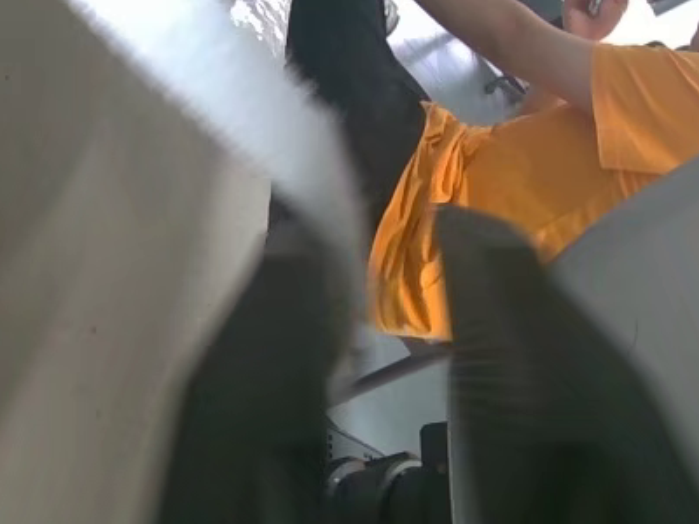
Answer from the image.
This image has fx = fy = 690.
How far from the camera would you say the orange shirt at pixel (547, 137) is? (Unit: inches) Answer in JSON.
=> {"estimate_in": 35.5}
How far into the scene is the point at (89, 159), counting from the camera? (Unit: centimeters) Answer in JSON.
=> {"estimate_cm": 13.3}
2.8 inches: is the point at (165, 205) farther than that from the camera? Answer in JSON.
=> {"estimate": true}
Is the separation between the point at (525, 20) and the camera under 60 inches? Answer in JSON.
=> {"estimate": true}
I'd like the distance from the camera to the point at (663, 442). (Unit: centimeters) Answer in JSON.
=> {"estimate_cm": 6.5}
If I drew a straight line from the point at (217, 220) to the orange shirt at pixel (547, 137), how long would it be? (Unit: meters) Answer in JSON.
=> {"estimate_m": 0.812}
